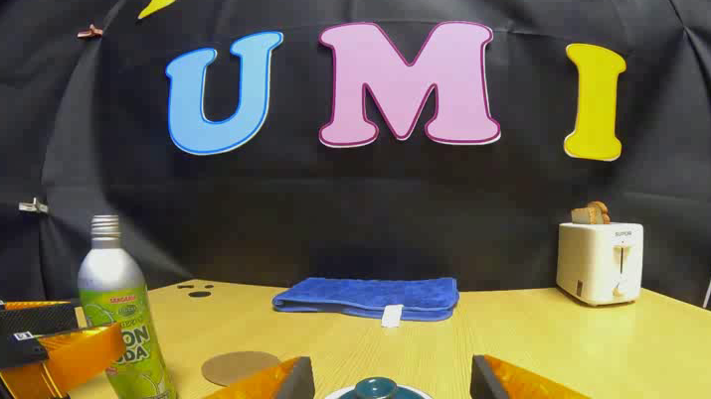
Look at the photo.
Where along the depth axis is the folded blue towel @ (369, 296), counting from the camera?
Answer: 0.611 metres.
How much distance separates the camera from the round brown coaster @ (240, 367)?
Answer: 0.310 metres.
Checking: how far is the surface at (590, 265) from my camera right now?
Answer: 0.462 metres.
